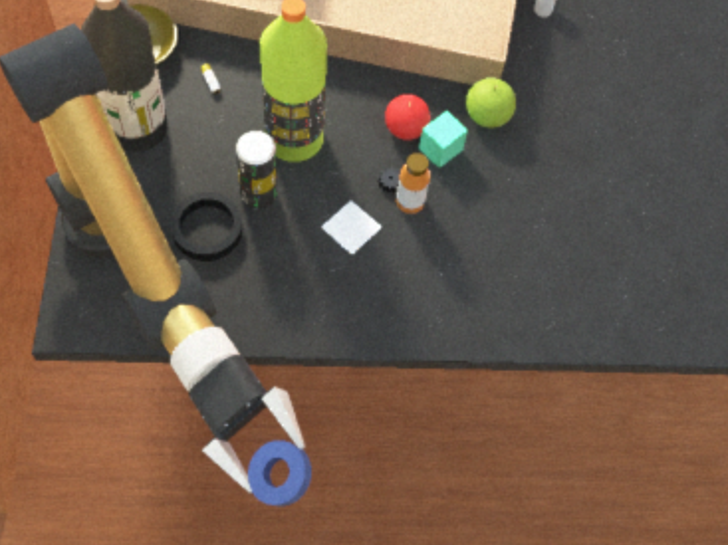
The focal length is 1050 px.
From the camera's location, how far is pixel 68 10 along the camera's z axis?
2.78m

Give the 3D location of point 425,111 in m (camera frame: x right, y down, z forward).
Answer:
(0.092, -0.240, 1.553)

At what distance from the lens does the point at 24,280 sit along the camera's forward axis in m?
2.25

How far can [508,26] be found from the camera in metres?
1.60

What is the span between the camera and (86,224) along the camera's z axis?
4.590 ft

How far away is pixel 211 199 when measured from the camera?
1.51 m

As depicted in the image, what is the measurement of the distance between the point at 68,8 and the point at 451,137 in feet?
5.36

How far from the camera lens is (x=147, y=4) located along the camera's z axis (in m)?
1.63

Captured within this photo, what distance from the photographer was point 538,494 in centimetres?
230.6

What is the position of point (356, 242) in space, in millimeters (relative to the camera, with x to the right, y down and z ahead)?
(-11, -44, 1513)

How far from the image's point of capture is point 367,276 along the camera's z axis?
4.902 ft

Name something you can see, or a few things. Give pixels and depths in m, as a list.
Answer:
- bottle (125, 72): 1.380 m
- block (443, 139): 1.529 m

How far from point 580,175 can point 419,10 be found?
38.7 cm
